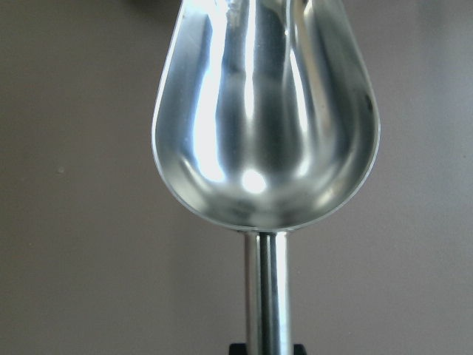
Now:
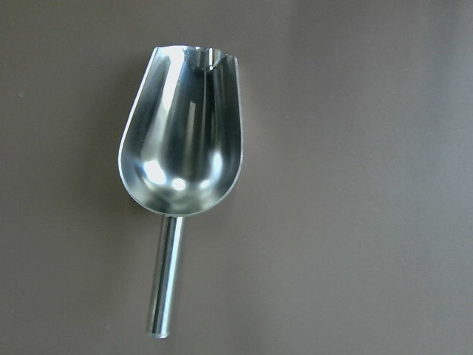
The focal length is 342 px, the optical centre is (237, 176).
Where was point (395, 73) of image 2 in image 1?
[427, 101]
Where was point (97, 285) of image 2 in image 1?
[181, 345]
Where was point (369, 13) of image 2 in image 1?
[397, 52]
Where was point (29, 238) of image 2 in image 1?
[104, 312]
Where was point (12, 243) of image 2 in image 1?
[86, 320]
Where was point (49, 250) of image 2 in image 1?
[126, 320]
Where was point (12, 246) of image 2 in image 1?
[86, 323]
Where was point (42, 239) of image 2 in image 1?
[117, 310]
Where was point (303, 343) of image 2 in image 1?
out of view
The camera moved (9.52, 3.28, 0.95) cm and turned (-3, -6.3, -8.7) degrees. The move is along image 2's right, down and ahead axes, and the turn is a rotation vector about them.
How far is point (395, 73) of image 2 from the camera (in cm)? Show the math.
In image 1: (427, 101)
Lens distortion: small
Corrected for the turn = (427, 101) rotated by (3, 6.3, 8.7) degrees = (494, 111)
Shift in x = 494 - 395 = 99 px
Pixels from centre = 494 - 237 = 257 px
Depth = (focal length × move right - pixels from centre × move ahead) / shift = (342 × 9.52 - 257 × 0.95) / 99 = (3255.84 - 244.15) / 99 = 3011.69 / 99 = 30.4 cm
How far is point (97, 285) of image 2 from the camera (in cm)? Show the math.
In image 1: (181, 345)
Lens distortion: small
Corrected for the turn = (181, 345) rotated by (3, 6.3, 8.7) degrees = (197, 314)
Shift in x = 197 - 97 = 100 px
Pixels from centre = 197 - 237 = -40 px
Depth = (focal length × move right - pixels from centre × move ahead) / shift = (342 × 9.52 - (-40) × 0.95) / 100 = (3255.84 - (-38)) / 100 = 3293.84 / 100 = 32.9 cm
